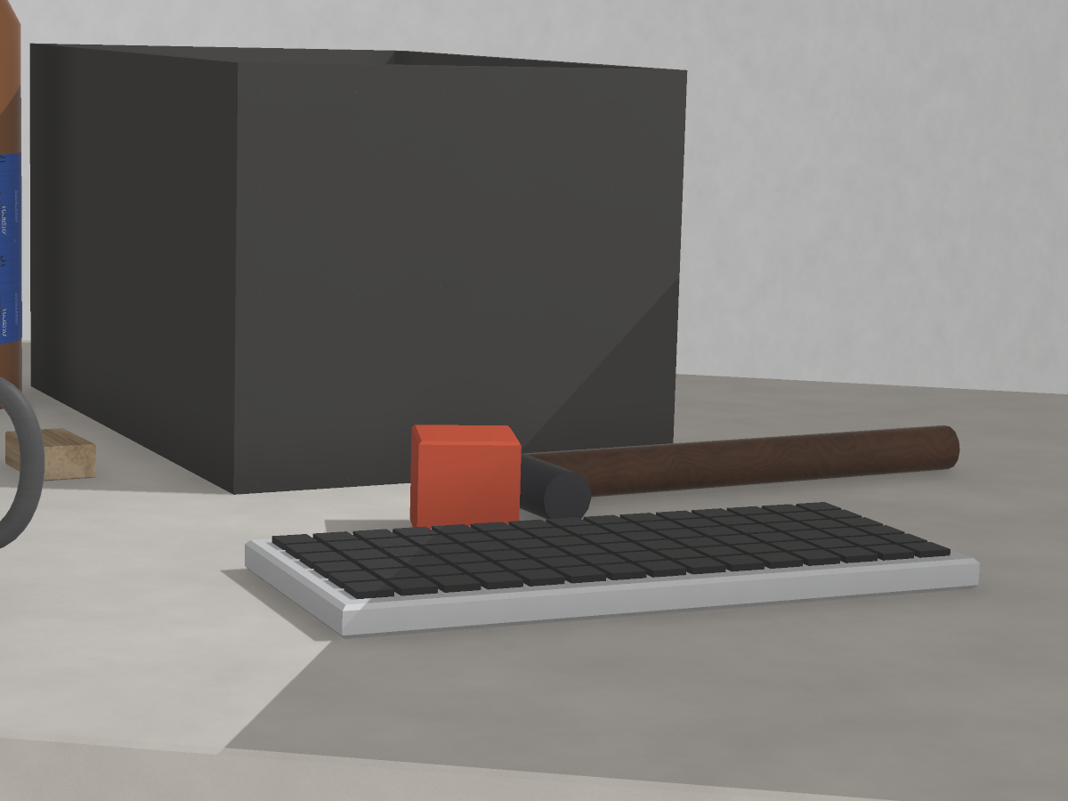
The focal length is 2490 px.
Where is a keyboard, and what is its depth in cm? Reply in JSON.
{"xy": [598, 567], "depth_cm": 106.0}
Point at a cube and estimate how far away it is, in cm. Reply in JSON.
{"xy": [464, 475], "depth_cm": 117.4}
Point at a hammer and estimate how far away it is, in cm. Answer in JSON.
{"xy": [725, 465], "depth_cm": 131.9}
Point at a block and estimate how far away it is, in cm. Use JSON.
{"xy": [59, 455], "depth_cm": 130.0}
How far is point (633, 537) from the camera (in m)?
1.121
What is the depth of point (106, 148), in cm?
144.4
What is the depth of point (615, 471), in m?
1.287
